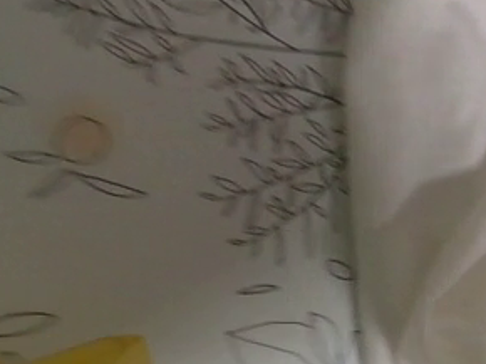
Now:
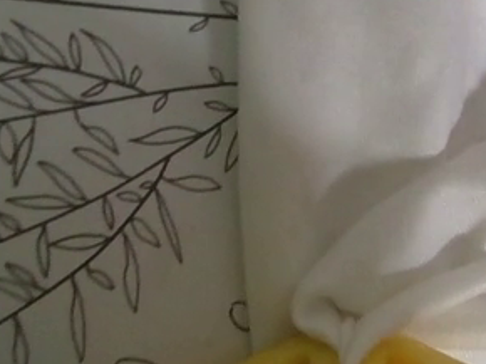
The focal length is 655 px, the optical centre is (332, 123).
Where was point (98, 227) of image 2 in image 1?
[318, 179]
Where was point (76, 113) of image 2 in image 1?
[306, 113]
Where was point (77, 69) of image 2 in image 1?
[306, 89]
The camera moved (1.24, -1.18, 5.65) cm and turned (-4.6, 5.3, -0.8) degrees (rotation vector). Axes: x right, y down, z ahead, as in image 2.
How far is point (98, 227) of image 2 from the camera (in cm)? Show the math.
Same point in image 1: (318, 179)
Lens distortion: small
Without the rotation = (318, 179) rotated by (4.6, -5.3, 0.8) degrees = (257, 126)
Shift in x = 257 - 98 = 159 px
Pixels from centre = 257 - 332 = -75 px
Depth = (focal length * move right - pixels from centre * move ahead) / shift = (655 * 1.24 - (-75) * 5.65) / 159 = (812.2 - (-423.75)) / 159 = 1235.95 / 159 = 7.8 cm
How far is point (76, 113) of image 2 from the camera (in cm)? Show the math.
Same point in image 1: (306, 113)
Lens distortion: small
Without the rotation = (306, 113) rotated by (4.6, -5.3, 0.8) degrees = (245, 59)
Shift in x = 245 - 76 = 169 px
Pixels from centre = 245 - 332 = -87 px
Depth = (focal length * move right - pixels from centre * move ahead) / shift = (655 * 1.24 - (-87) * 5.65) / 169 = (812.2 - (-491.55)) / 169 = 1303.75 / 169 = 7.7 cm
